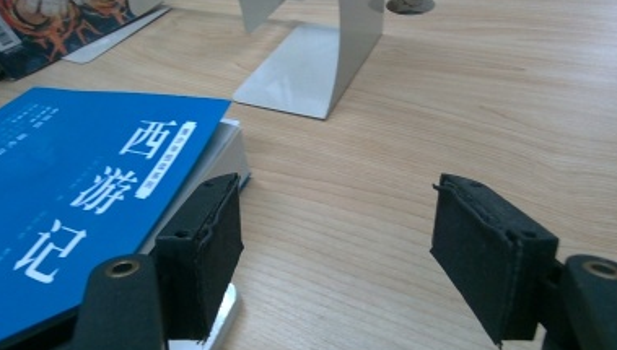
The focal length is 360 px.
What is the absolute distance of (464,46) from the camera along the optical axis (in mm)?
299

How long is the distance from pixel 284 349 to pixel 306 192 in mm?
87

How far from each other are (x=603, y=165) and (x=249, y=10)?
0.283 metres

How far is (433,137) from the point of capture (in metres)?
0.230

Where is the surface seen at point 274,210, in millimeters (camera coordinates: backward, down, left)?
(-204, 21, 20)

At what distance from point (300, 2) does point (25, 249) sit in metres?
0.354

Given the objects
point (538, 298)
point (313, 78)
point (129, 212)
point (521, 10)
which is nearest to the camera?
point (538, 298)

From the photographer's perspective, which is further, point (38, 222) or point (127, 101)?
point (127, 101)

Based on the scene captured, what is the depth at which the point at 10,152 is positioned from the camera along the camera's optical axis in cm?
19.3

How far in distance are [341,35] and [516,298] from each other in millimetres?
205

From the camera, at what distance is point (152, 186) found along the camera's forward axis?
15.7 centimetres

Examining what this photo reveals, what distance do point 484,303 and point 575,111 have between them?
0.222m

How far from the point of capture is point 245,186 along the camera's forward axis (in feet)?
0.719

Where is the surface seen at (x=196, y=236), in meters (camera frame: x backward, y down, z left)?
(-0.071, 0.012, 0.022)

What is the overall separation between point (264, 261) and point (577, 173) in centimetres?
18.1

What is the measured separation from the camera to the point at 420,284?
0.166 m

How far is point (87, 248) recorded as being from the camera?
0.140m

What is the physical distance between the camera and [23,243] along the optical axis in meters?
0.146

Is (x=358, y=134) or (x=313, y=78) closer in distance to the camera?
(x=358, y=134)

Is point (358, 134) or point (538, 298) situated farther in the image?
point (358, 134)

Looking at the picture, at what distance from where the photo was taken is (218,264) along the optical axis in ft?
0.261

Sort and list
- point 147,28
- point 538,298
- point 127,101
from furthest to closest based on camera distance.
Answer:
1. point 147,28
2. point 127,101
3. point 538,298

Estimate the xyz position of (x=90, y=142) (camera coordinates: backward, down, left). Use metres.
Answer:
(-0.187, -0.017, 0.116)
